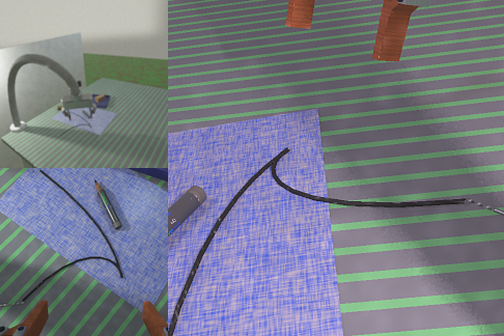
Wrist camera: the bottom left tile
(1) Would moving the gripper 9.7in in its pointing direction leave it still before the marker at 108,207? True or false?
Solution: false
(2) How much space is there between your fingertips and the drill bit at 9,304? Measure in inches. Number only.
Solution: 7.2
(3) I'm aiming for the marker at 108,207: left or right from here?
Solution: right
